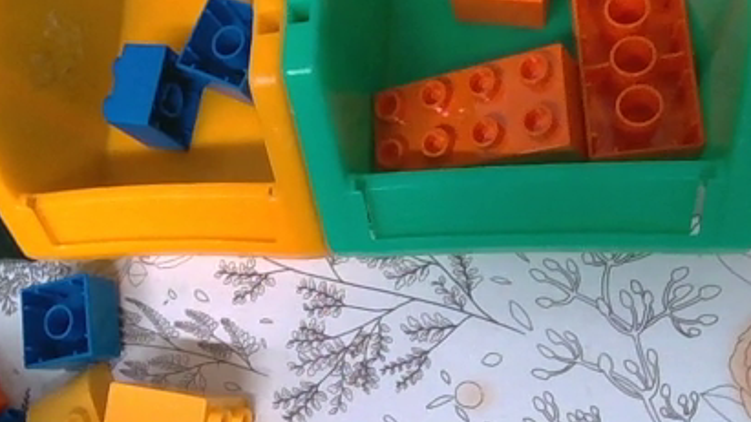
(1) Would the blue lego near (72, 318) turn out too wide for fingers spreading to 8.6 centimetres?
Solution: no
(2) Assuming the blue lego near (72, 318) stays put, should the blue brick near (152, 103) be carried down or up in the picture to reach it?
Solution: down
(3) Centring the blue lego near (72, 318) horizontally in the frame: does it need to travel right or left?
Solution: right
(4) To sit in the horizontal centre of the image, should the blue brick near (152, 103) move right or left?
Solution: right
